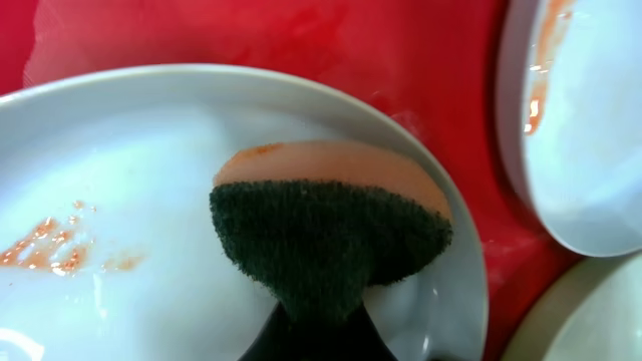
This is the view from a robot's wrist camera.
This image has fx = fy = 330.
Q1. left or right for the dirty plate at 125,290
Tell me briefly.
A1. Aligning the TCP with the dirty plate at 125,290 requires a shift to the left.

